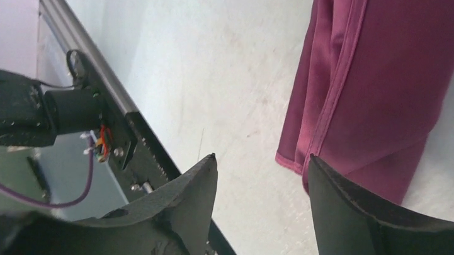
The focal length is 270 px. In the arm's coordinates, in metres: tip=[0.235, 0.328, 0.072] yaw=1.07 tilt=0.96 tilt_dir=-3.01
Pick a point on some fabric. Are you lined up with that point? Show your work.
Fabric: pixel (389, 24)
Going straight down, the gripper lands at: (302, 146)
Error right in the image ~ 0.052 m
Error up in the image ~ 0.070 m
Image right, in the arm's axes = (cos(yaw), sin(yaw)) = (cos(1.07), sin(1.07)) = (0.480, 0.877)
Image up, in the arm's axes = (-sin(yaw), cos(yaw)) = (-0.877, 0.480)
Move = error right * image right + error up * image up = 0.052 * (0.480, 0.877) + 0.070 * (-0.877, 0.480) = (-0.036, 0.079) m
Goal = tip + move = (0.235, 0.328) + (-0.036, 0.079) = (0.199, 0.407) m
Distance to move = sqrt((-0.036)**2 + 0.079**2) = 0.087 m
Lined up (within 0.02 m)? 0.087 >= 0.02, so no
